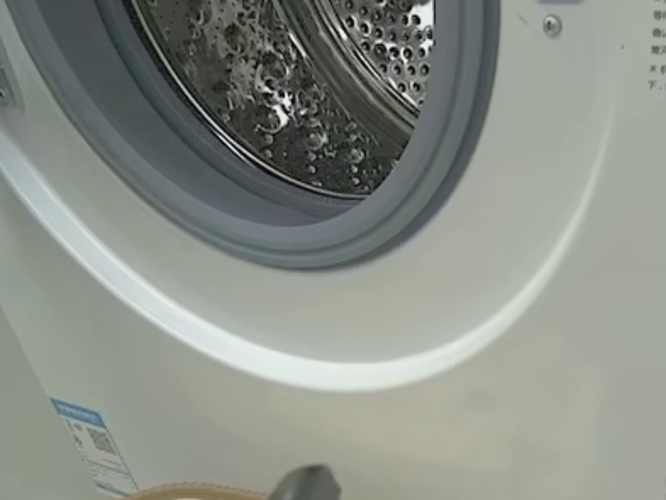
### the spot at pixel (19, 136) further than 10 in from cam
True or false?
true

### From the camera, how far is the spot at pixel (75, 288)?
I'd say 0.652 m.

